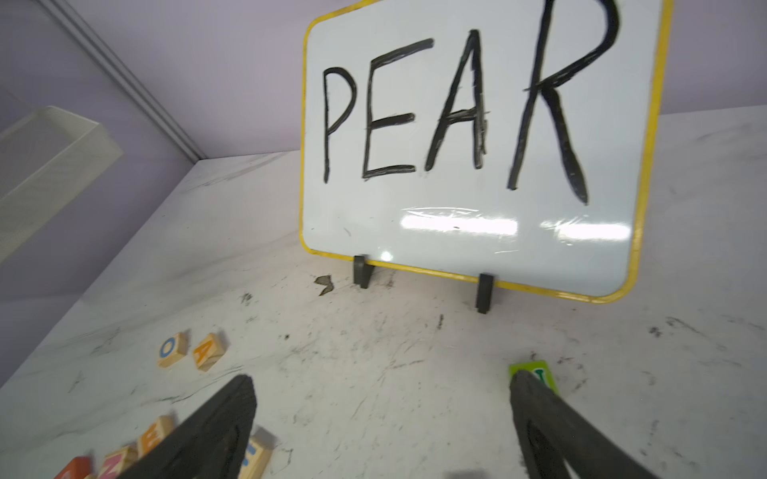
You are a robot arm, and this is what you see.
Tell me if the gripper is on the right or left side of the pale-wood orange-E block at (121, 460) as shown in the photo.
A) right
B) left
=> A) right
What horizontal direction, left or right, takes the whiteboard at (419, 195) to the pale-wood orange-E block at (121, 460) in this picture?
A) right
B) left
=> B) left
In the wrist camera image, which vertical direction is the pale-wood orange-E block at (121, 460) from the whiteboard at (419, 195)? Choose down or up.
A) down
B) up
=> A) down
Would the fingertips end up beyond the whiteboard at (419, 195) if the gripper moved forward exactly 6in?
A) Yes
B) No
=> B) No
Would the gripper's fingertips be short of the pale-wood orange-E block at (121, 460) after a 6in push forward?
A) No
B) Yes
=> A) No
